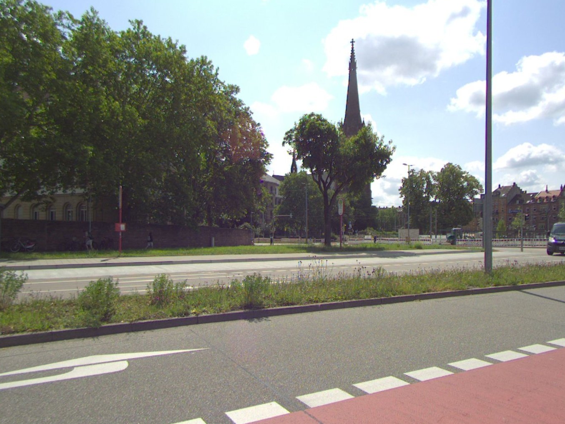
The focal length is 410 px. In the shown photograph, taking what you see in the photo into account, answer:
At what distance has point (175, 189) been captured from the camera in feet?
125

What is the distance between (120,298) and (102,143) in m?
25.7

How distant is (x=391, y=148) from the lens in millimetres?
33953

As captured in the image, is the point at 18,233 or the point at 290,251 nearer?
the point at 290,251

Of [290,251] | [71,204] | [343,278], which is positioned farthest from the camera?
[71,204]

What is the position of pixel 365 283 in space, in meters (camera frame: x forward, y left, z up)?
(8.97, -1.78, -1.50)

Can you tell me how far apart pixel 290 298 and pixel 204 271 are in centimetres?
831

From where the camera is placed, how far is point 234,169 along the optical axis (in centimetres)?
4539

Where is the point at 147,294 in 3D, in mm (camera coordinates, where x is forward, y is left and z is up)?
(6894, 2330, -1368)

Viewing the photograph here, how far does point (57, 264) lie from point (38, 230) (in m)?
15.1

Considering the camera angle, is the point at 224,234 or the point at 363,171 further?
the point at 224,234

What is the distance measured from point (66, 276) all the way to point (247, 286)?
9329 mm

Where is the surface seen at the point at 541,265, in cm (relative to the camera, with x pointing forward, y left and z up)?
(1271, -773, -155)

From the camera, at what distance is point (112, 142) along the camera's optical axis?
2894 cm

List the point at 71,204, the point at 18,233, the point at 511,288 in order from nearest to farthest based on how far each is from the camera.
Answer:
the point at 511,288, the point at 18,233, the point at 71,204

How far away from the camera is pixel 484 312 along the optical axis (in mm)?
7421

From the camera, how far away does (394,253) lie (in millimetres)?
26847

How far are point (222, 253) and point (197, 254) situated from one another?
142 cm

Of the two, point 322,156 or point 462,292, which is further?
point 322,156

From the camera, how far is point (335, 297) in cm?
805

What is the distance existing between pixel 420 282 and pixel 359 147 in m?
24.6

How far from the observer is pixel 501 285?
10.8 meters

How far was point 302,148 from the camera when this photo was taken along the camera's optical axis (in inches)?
1357
